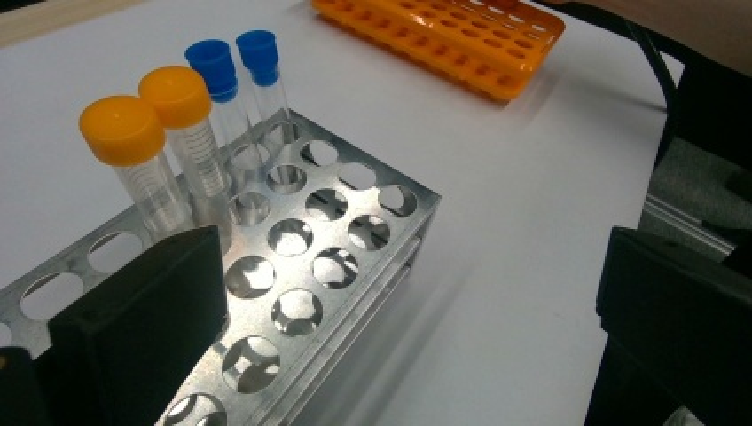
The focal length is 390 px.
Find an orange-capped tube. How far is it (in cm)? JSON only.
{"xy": [171, 87], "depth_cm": 12.7}
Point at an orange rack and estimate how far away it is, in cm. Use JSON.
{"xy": [481, 41], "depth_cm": 33.7}
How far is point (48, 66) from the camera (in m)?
0.311
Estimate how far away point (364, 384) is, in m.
0.200
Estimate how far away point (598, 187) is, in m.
0.316
